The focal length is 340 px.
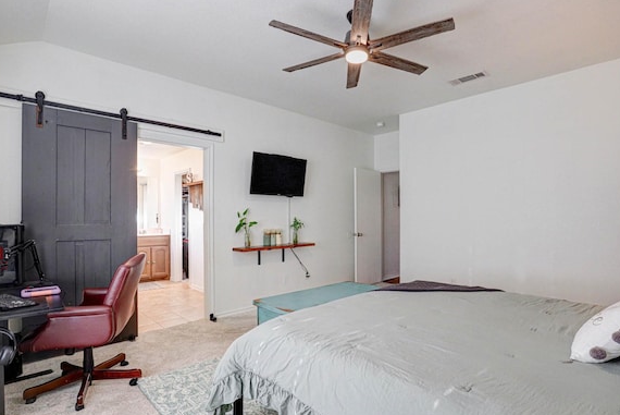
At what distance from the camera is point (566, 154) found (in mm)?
3638

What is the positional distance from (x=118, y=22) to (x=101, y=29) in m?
0.22

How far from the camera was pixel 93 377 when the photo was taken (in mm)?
2387

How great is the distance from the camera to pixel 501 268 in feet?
13.3

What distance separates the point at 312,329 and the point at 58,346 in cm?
170

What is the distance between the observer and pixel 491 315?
6.53 ft

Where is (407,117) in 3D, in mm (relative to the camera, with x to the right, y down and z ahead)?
(1424, -1321, 4959)

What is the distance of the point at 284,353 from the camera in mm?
1586

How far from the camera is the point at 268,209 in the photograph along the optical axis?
468 cm

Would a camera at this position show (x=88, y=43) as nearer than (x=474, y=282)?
Yes

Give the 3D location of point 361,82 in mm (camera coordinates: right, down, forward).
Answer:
(583, -1413, 3818)

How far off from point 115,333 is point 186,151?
428 cm

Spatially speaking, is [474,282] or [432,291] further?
[474,282]

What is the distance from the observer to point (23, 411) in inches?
81.3

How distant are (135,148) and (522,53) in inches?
151

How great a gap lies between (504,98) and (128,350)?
485 centimetres

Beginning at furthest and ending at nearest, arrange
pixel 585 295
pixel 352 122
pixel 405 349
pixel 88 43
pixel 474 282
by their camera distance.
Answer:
pixel 352 122, pixel 474 282, pixel 585 295, pixel 88 43, pixel 405 349

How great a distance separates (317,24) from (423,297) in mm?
2220

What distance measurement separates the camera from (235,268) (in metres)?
4.30

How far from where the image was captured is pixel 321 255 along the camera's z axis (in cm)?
540

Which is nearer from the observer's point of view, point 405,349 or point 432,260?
point 405,349

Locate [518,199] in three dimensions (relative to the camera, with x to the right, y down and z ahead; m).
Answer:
(2.42, -0.09, 3.95)

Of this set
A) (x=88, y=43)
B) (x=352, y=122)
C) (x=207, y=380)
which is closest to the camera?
(x=207, y=380)
